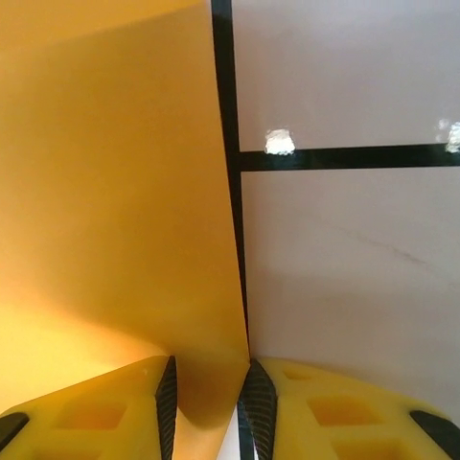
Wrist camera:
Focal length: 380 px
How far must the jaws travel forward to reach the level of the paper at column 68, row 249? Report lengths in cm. Approx. 1.8 centimetres.
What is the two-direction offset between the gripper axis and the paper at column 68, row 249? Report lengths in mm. Left: 38 millimetres and up: 25 millimetres.
